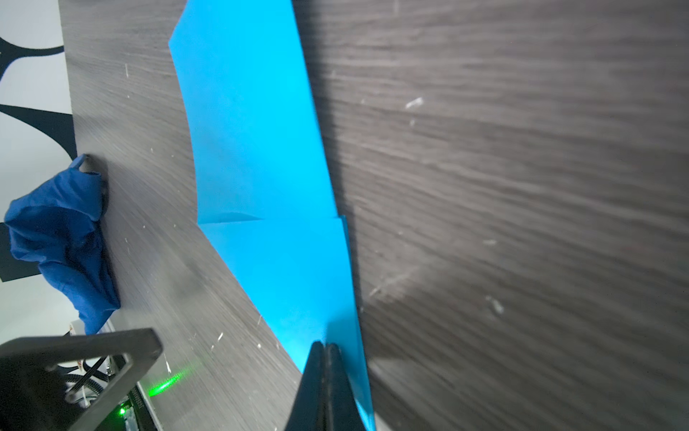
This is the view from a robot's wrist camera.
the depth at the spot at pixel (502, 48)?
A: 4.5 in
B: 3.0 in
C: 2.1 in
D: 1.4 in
C
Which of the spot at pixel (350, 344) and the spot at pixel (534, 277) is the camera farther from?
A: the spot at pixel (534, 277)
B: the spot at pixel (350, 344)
B
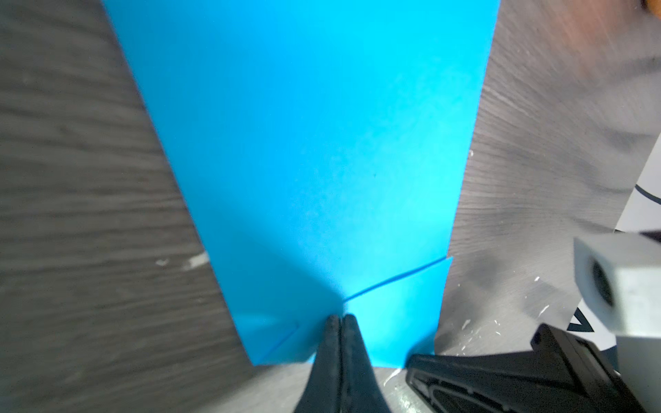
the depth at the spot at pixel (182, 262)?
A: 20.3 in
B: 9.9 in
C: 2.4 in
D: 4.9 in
C
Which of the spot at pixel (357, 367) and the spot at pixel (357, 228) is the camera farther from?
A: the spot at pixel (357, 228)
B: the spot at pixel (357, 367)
A
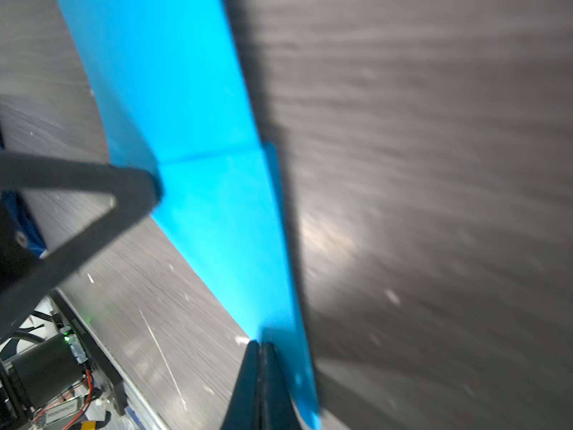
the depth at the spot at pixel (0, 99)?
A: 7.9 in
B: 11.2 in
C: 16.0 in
A
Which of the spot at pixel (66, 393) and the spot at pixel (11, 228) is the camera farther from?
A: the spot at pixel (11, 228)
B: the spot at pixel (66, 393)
B
